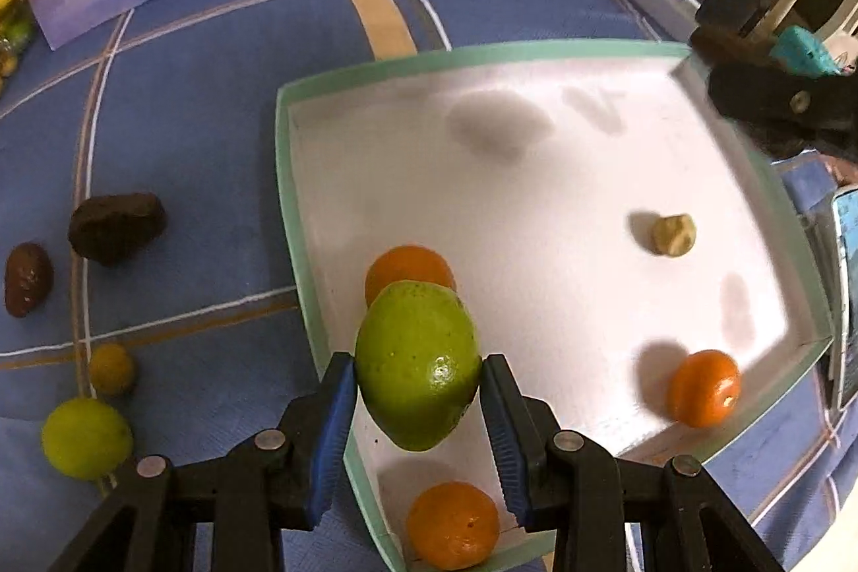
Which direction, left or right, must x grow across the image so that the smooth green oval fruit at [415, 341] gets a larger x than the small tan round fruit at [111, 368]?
Right
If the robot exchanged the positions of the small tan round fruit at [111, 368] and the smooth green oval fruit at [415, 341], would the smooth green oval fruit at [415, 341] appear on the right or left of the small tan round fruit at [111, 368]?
Left
